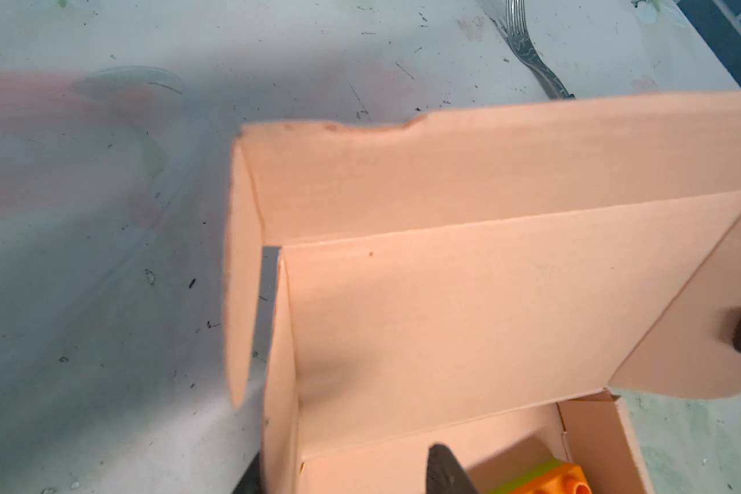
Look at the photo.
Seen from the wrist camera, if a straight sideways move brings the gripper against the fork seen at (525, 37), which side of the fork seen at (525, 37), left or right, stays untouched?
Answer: Right
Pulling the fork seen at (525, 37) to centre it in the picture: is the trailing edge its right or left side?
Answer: Right
